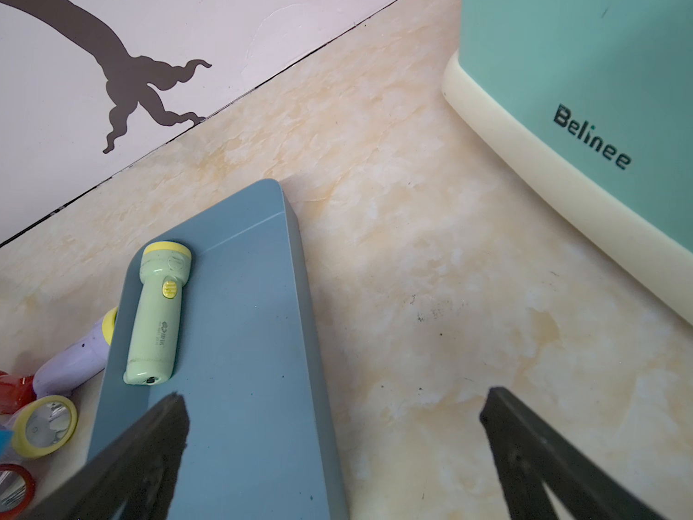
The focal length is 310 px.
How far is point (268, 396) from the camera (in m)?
0.234
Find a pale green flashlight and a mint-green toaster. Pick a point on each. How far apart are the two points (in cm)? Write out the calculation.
Pale green flashlight: at (164, 269), depth ≈ 30.3 cm
Mint-green toaster: at (618, 76), depth ≈ 13.3 cm
Offset across the image ≈ 30.5 cm
Depth offset = 30.3 - 13.3 = 17.0 cm
Straight-line distance = sqrt(offset across the image^2 + depth offset^2) = sqrt(30.5^2 + 17.0^2) = 34.9 cm
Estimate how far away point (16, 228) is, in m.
0.629
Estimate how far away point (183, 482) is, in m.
0.231
